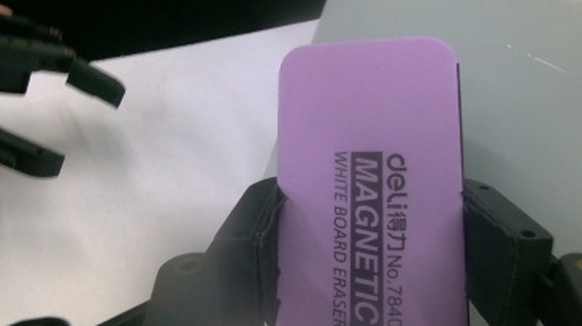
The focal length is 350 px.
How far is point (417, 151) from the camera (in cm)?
8.1
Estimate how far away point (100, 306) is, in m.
0.22
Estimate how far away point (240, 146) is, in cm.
32.7
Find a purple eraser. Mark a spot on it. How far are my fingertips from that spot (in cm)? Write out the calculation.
Where the fingertips would meet: pixel (362, 201), depth ≈ 11.2 cm
Purple eraser: pixel (371, 317), depth ≈ 7.8 cm
Ahead = object depth - fingertip depth = 7.8 - 11.2 = -3.4 cm
Right of the fingertips ≈ -0.1 cm
Down from the fingertips ≈ 2.4 cm
Straight-line distance = √(ahead² + right² + down²) = √((-3.4)² + (-0.1)² + 2.4²) = 4.2 cm
